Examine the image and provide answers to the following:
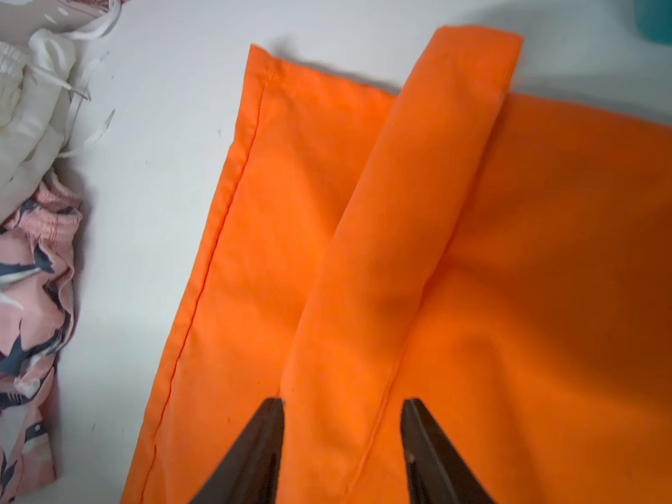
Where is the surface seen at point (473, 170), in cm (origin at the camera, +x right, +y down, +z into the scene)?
(6.9, -3.8, 14.4)

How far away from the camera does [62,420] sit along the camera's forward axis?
28.0 cm

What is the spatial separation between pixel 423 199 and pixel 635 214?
0.093 metres

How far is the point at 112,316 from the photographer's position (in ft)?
0.876

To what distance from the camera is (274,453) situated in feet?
0.282

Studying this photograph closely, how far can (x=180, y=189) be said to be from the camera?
24.8 cm

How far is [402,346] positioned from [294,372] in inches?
2.26

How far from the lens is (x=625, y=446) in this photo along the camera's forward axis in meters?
0.122

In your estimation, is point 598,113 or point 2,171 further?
point 2,171

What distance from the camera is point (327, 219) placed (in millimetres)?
182

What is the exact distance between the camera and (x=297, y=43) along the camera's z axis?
0.698ft

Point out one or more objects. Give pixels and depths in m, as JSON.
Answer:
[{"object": "crumpled pink patterned shorts", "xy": [16, 296], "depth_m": 0.260}]

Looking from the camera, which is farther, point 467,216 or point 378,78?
point 378,78

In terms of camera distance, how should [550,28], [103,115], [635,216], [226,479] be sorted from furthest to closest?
1. [103,115]
2. [550,28]
3. [635,216]
4. [226,479]

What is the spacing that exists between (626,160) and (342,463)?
189 millimetres

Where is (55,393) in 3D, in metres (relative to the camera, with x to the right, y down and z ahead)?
(-0.278, 0.130, 0.290)

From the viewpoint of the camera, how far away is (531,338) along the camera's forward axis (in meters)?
0.136

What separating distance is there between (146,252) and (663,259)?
1.107 feet
